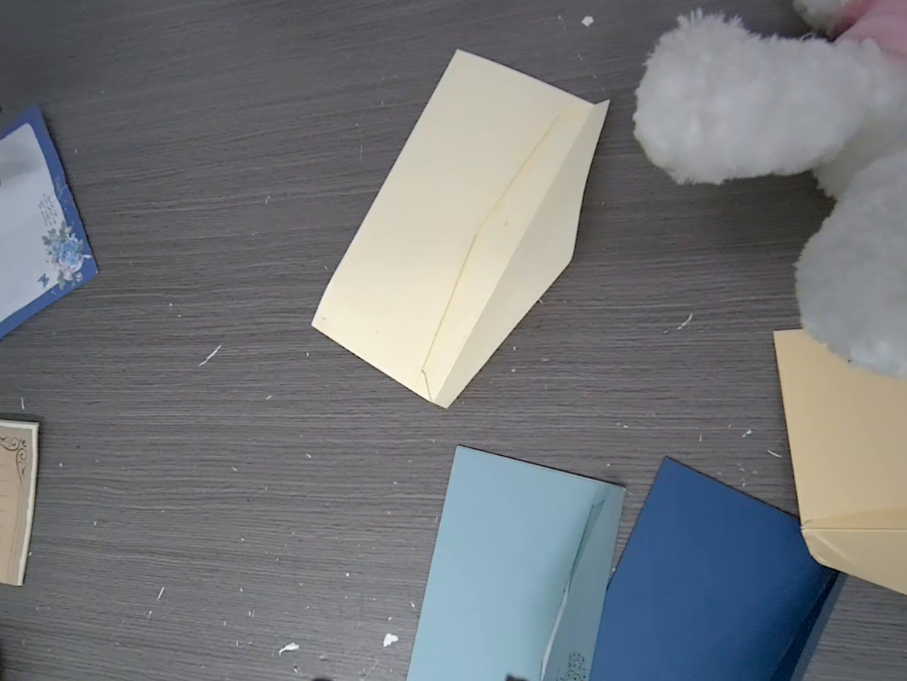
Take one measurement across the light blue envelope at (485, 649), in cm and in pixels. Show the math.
Actual span ≈ 10.9 cm
Endpoints: (416, 634), (589, 672)
Apparent span = √((589 − 416)² + (672 − 634)²) = 177 px
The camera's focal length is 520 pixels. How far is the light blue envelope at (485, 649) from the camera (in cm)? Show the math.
Depth = focal length × actual span / apparent span = 520 × 10.9 / 177 = 32.0 cm
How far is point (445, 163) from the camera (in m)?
0.373
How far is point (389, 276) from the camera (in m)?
0.373
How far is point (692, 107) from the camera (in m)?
0.252
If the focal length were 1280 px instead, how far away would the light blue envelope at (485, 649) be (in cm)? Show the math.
Depth = focal length × actual span / apparent span = 1280 × 10.9 / 177 = 78.8 cm
